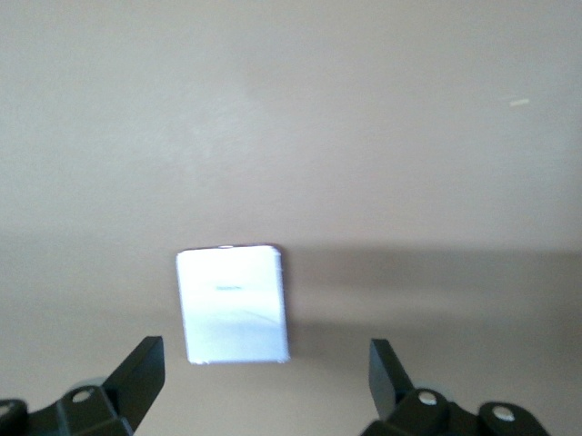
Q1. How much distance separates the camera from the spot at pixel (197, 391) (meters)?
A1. The spot at pixel (197, 391) has a depth from the camera of 0.275 m.

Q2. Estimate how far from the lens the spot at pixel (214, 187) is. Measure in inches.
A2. Along the camera's viewing axis, the spot at pixel (214, 187) is 10.3 in out.

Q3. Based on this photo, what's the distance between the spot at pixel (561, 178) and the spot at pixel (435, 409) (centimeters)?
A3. The distance separating the spot at pixel (561, 178) and the spot at pixel (435, 409) is roughly 22.5 cm.

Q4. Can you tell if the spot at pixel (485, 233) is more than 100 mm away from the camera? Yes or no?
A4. yes

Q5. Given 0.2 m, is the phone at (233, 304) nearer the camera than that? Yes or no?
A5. no

